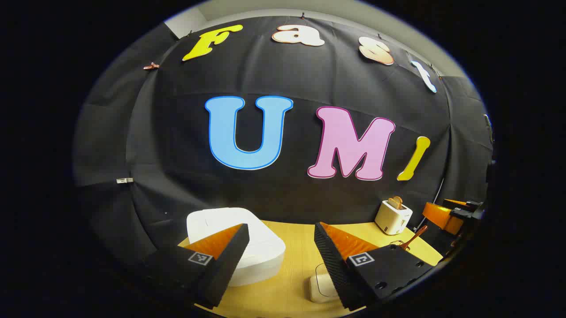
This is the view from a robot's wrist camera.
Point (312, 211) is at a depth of 0.625 metres.
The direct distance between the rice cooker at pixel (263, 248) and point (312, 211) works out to 0.396 metres.
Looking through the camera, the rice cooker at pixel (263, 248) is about 0.277 metres away.
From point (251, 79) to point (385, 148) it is 0.629 metres.
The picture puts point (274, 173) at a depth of 0.553 metres.
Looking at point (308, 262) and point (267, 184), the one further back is point (267, 184).
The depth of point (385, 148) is 0.490 metres.
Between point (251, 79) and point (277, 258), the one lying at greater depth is point (251, 79).
